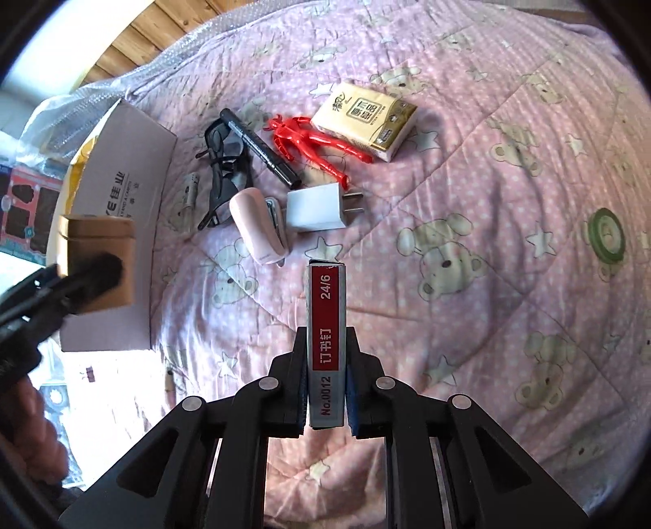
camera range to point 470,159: 0.161 m
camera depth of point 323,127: 0.187 m
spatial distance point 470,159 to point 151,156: 0.363 m
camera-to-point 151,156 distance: 0.253 m
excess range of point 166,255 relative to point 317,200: 0.073 m
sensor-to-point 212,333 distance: 0.211 m
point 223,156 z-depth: 0.222 m
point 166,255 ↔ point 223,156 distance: 0.130 m
